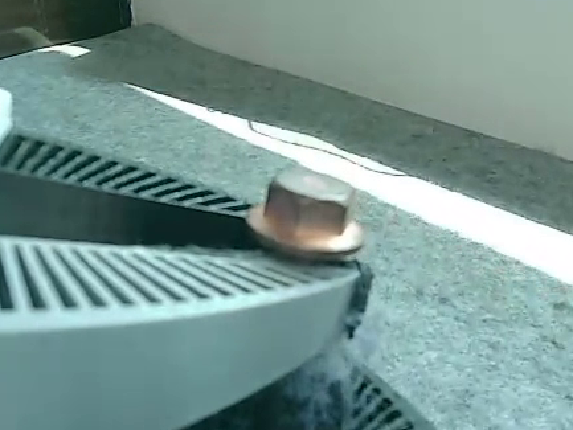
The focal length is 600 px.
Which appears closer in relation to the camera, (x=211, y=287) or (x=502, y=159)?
(x=211, y=287)

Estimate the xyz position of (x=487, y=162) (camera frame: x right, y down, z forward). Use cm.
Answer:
(15.4, -4.1, 45.6)

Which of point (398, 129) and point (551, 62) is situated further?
point (398, 129)

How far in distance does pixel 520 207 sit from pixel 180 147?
0.260 m

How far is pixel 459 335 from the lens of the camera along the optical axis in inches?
11.66

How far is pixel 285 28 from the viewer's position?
608 millimetres

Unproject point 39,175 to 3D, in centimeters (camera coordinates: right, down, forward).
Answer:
(-4.3, -0.7, 10.7)

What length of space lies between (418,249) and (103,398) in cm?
31.2

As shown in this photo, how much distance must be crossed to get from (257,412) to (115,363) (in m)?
0.052

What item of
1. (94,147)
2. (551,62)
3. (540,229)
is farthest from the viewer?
(94,147)

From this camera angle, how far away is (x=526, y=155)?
466 mm

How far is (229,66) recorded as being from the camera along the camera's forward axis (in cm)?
64.3

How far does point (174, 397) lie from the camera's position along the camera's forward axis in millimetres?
71

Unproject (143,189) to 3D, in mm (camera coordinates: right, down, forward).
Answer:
(-28, -5, 120)

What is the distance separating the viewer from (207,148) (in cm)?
47.8

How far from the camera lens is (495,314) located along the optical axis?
310mm

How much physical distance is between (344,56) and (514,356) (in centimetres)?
36.5

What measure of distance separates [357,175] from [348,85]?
171mm

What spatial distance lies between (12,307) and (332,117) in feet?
1.583

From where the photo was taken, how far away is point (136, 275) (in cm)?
7.6

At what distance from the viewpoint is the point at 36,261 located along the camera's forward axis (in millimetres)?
73

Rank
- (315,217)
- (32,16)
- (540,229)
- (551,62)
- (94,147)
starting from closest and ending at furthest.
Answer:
1. (315,217)
2. (540,229)
3. (551,62)
4. (94,147)
5. (32,16)

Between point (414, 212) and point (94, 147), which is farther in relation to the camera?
point (94, 147)
